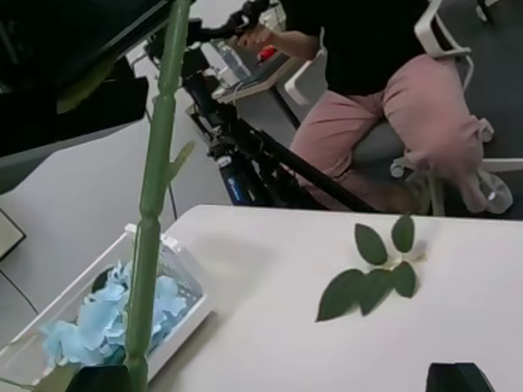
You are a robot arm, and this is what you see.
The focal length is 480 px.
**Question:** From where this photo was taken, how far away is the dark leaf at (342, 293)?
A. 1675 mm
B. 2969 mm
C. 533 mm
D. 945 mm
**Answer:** C.

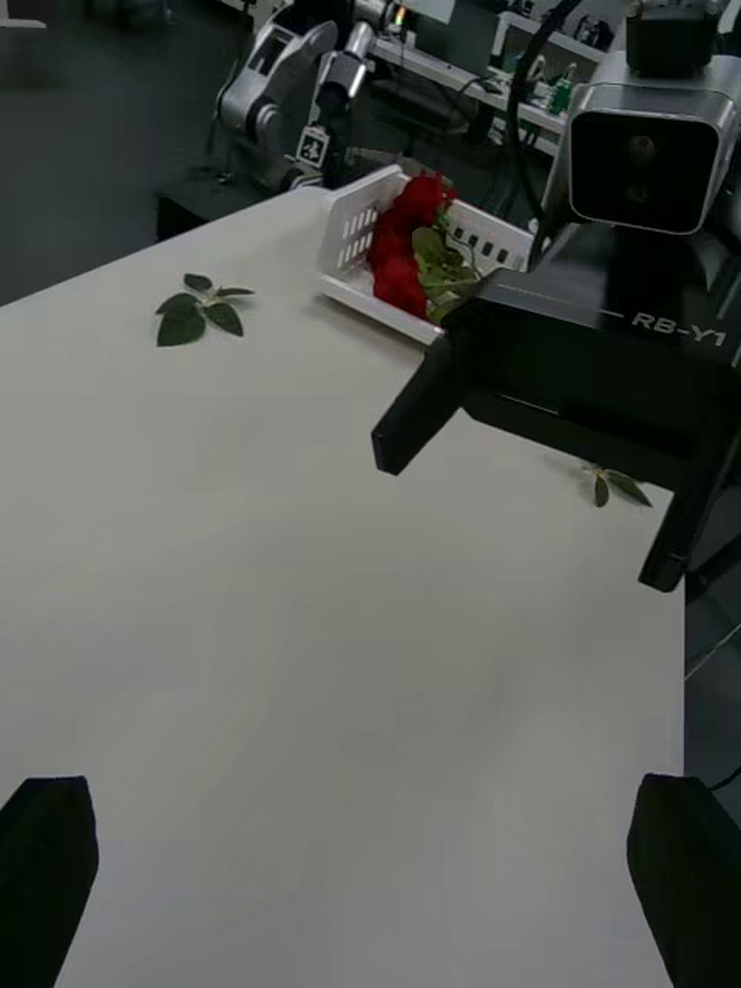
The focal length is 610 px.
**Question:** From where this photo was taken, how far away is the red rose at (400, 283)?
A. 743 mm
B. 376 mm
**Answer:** A.

